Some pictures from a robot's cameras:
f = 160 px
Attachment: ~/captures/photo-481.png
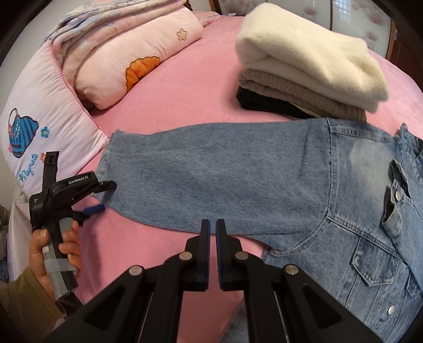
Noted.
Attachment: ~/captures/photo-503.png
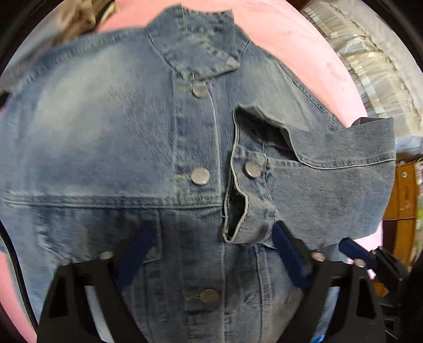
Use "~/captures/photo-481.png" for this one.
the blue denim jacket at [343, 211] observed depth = 0.16 metres.
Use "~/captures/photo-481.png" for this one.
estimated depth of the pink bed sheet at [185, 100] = 0.32 metres.
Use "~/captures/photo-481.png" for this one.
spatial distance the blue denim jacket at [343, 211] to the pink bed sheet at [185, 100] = 0.36 metres.
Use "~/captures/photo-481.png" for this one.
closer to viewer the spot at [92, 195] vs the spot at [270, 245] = The spot at [270, 245].
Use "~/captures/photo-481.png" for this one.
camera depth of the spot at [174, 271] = 0.07 metres.
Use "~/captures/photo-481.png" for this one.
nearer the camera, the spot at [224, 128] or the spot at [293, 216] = The spot at [293, 216].
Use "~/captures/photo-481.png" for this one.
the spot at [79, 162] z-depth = 0.30 metres.
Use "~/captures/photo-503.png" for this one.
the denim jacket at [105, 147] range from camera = 0.12 metres.
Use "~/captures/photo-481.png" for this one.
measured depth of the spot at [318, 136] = 0.20 metres.
